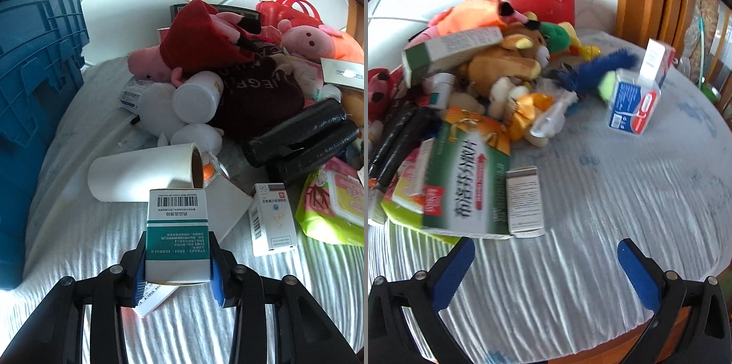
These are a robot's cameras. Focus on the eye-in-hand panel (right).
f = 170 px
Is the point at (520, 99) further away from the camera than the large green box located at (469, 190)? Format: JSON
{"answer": true}
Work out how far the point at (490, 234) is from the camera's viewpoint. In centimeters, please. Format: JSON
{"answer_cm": 13.6}
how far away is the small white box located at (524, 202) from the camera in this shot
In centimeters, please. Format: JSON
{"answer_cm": 15.2}
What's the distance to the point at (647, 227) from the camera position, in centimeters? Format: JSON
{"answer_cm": 16.5}
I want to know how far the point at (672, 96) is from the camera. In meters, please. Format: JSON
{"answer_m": 0.285}
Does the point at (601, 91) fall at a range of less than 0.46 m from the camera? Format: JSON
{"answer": true}
